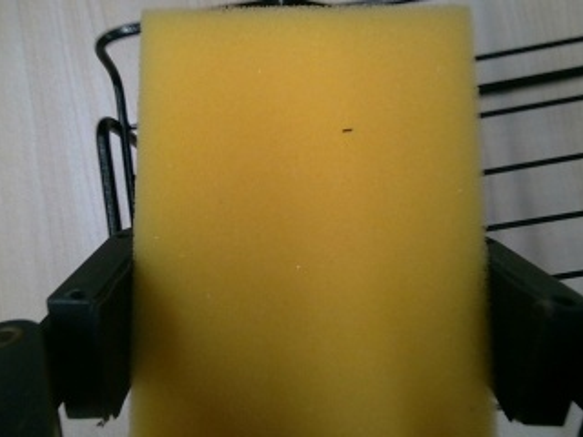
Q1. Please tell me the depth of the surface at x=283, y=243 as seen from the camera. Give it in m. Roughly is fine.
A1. 0.07

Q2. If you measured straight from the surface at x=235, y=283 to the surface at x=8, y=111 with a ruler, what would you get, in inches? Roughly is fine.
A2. 6

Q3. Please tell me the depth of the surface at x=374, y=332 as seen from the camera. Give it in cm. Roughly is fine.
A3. 7

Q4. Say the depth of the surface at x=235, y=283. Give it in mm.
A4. 73

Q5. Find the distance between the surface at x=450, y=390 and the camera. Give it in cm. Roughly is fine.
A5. 8

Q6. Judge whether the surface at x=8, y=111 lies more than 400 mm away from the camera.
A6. No.

